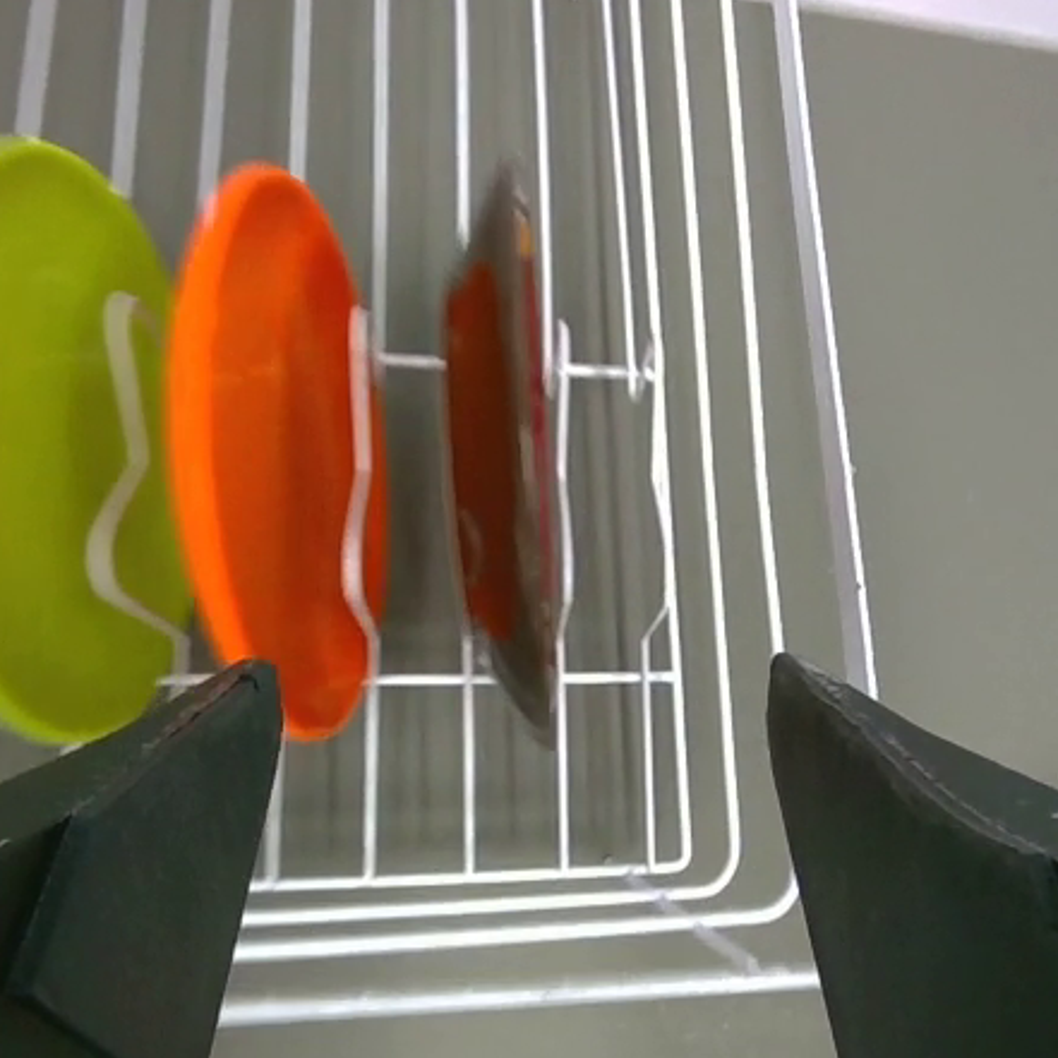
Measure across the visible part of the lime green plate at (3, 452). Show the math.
Physical span ~ 13.5 cm
Opposite edges: (2, 140), (40, 739)
Span in pixels = sqrt((40 - 2)**2 + (739 - 140)**2) = 600 px
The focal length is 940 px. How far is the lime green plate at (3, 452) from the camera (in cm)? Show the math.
Distance from the camera = focal length * physical span / span in pixels = 940 * 13.5 / 600 = 21.1 cm
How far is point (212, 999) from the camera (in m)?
0.12
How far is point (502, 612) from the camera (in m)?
0.22
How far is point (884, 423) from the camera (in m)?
0.38
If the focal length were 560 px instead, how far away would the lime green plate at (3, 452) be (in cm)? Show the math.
Distance from the camera = focal length * physical span / span in pixels = 560 * 13.5 / 600 = 12.6 cm
